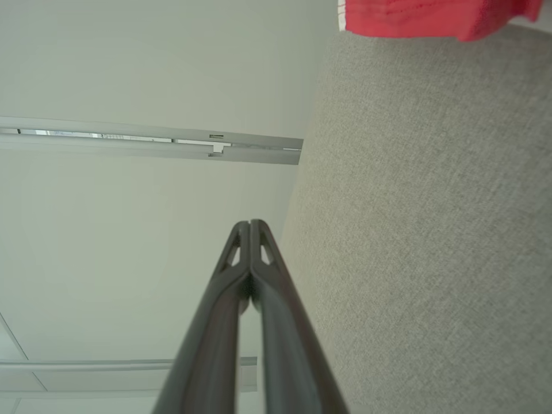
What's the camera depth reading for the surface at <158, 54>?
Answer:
roughly 19.9 inches
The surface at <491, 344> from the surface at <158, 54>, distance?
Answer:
roughly 23.6 inches
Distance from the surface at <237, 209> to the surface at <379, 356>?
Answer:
roughly 21.1 inches
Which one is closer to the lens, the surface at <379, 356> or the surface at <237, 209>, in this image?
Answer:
the surface at <379, 356>
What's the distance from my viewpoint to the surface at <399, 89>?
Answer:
roughly 8.3 inches
